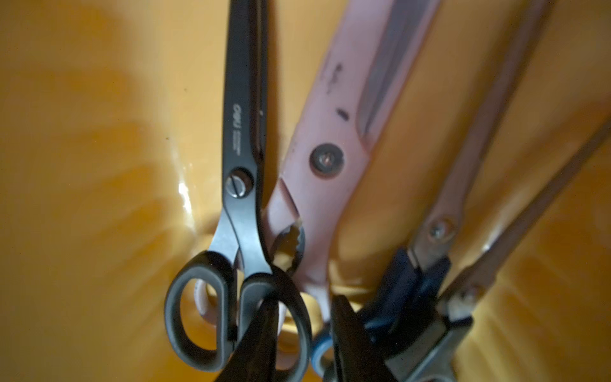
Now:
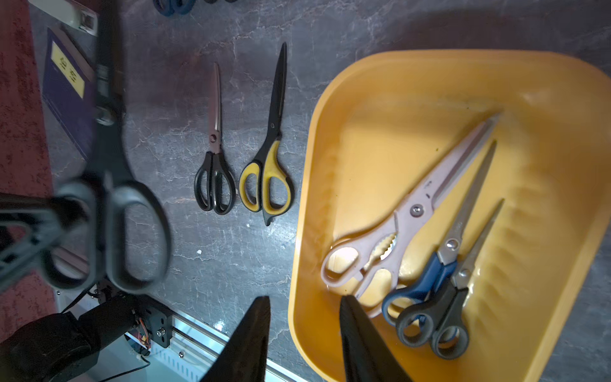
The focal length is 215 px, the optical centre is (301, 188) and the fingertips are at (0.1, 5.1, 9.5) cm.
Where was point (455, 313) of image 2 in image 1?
[438, 361]
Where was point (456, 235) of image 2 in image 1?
[451, 211]
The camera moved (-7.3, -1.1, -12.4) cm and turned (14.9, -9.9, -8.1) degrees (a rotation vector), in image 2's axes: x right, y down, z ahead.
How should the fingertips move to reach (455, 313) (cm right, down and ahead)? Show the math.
Same point in image 1: (438, 361)
Lens distortion: small
With the camera's turn undone = (438, 361) rotated by (-14.9, 9.9, 8.1) degrees = (518, 563)
Shift in y = 563 - 313 = 250 px
Pixels from centre = 563 - 188 = 375 px
Depth = (focal length · move down - pixels from centre · move ahead) / shift = (215 · (-1.1) - 375 · (-12.4)) / 250 = (-236.5 - (-4650)) / 250 = 4413.5 / 250 = 17.7 cm
Right of the camera ≈ 12.7 cm
Down from the camera ≈ 9.7 cm
From the fingertips = (right, down, depth) - fingertips = (12.7, 9.7, 17.7) - (0.1, 5.1, 9.5) = (12.6, 4.6, 8.2) cm
Between the fingers? no
